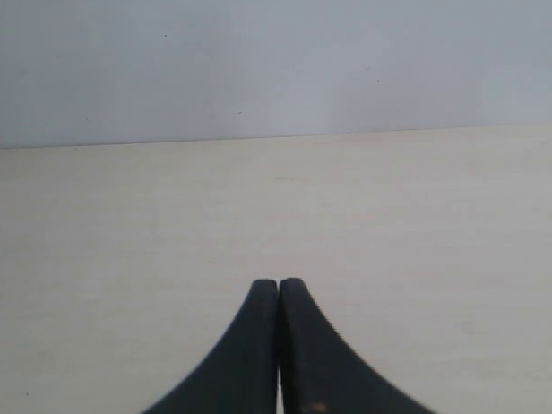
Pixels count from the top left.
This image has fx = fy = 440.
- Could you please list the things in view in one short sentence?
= A bare pale surface, a plain bluish-grey wall-like background and the dark fingers of a gripper are in view.
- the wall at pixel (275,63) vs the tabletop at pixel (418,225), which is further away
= wall
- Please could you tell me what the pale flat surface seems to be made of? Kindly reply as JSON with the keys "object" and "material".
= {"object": "pale flat surface", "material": "possibly wood or laminate"}
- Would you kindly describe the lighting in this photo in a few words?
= Soft, fairly even lighting
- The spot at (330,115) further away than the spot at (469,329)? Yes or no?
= Yes.
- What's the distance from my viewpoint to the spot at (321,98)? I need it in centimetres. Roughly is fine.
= 63
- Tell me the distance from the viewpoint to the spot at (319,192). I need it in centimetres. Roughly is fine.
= 52
